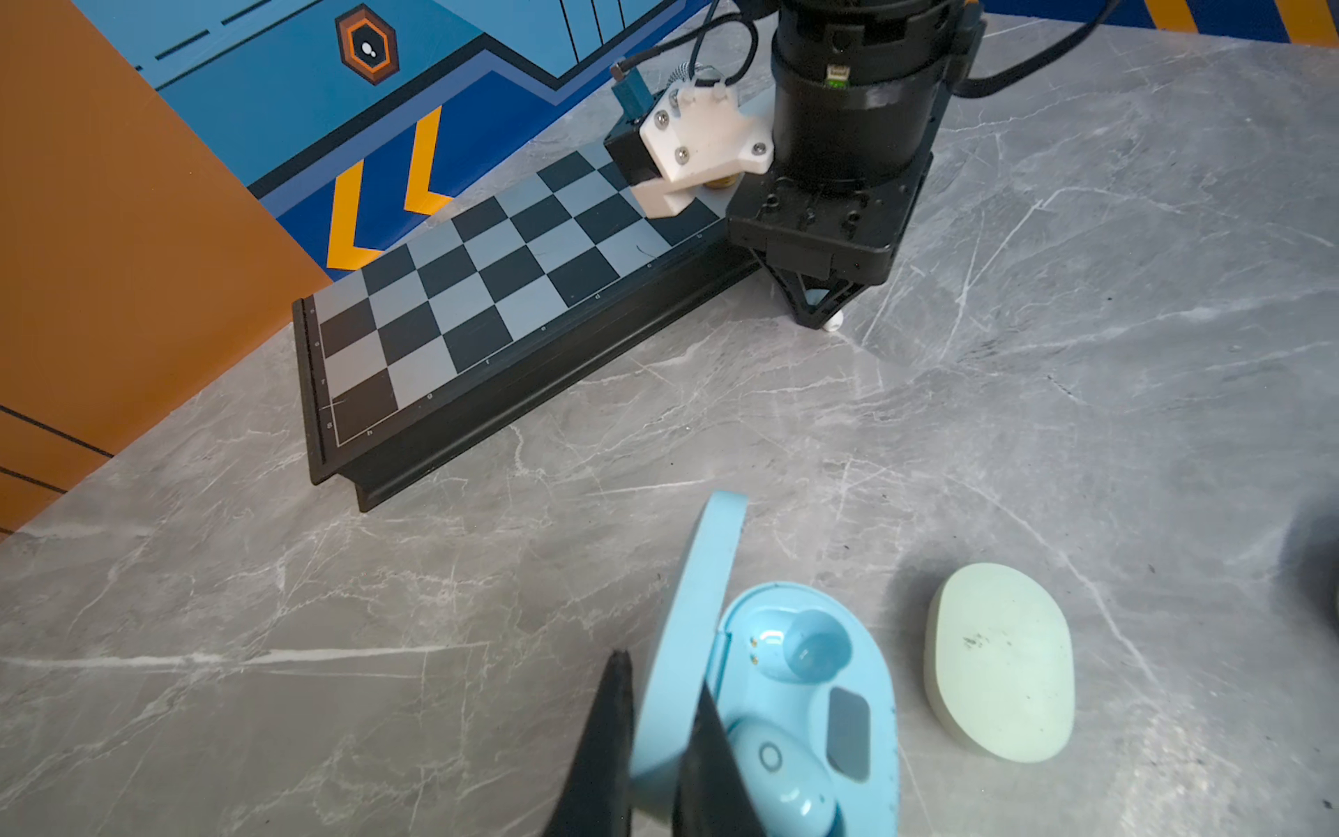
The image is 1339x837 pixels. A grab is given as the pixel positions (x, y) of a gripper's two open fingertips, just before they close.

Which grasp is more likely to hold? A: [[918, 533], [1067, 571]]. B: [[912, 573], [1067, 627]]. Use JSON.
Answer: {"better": "B", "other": "slips"}

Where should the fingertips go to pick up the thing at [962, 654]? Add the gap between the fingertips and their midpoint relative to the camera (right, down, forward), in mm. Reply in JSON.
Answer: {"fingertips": [[888, 633], [1087, 689]], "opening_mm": 64, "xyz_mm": [124, 88, 176]}

